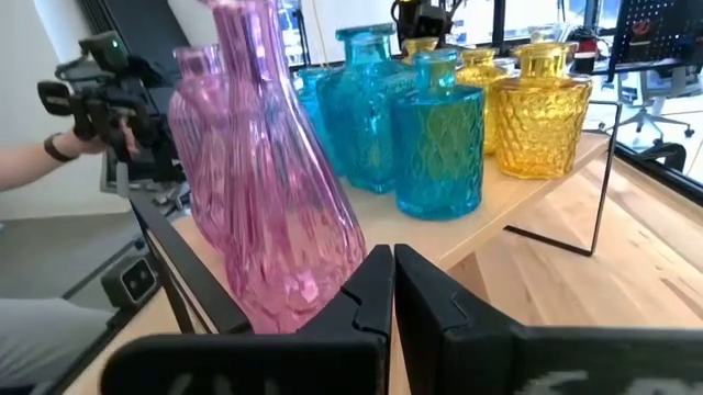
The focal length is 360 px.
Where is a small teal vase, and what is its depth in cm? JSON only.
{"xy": [357, 89], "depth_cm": 26.6}
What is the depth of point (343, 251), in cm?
15.5
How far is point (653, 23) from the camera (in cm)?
185.0
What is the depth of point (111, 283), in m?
0.396
